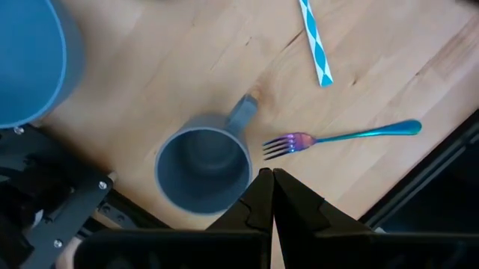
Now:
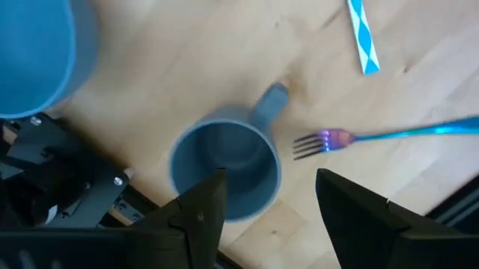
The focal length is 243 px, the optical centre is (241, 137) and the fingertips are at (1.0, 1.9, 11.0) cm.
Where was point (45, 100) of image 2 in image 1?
[36, 111]
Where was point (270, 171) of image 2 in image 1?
[243, 171]
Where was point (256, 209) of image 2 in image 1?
[227, 206]
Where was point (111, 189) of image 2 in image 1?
[95, 193]
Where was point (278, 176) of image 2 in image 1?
[249, 176]
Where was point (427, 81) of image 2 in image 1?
[372, 92]
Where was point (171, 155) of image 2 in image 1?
[156, 161]
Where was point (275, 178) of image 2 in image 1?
[247, 177]
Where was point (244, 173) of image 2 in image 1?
[221, 174]
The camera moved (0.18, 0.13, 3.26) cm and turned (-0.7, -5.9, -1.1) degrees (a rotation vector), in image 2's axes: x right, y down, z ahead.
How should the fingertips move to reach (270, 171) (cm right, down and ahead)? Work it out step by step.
Match in image 1: (243, 171)
Lens distortion: small
Without the rotation = (243, 171) rotated by (0.7, 5.9, 1.1) degrees = (267, 168)
Shift in x = 267 - 270 = -3 px, too small to triangulate
Estimated depth ≈ 21.7 cm
Right of the camera = (x - centre x) × depth / focal length = (270 - 241) × 21.7 / 243 = 2.6 cm
Down from the camera = (y - centre y) × depth / focal length = (171 - 137) × 21.7 / 243 = 3.0 cm
Offset = (right, down, depth) - fingertips = (2.6, 3.0, 21.7) - (1.0, 1.9, 11.0) = (1.6, 1.1, 10.7) cm
Is that point where the fingertips would close? no
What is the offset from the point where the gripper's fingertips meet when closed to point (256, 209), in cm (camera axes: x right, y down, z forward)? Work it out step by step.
Match in image 1: (227, 206)
Lens distortion: small
Without the rotation = (227, 206) rotated by (0.7, 5.9, 1.1) degrees = (251, 203)
Shift in y = 203 - 209 = -6 px, too small to triangulate
Estimated depth ≈ 18.3 cm
Right of the camera = (x - centre x) × depth / focal length = (256 - 241) × 18.3 / 243 = 1.1 cm
Down from the camera = (y - centre y) × depth / focal length = (209 - 137) × 18.3 / 243 = 5.4 cm
Offset = (right, down, depth) - fingertips = (1.1, 5.4, 18.3) - (1.0, 1.9, 11.0) = (0.1, 3.5, 7.3) cm
Is that point where the fingertips would close? no
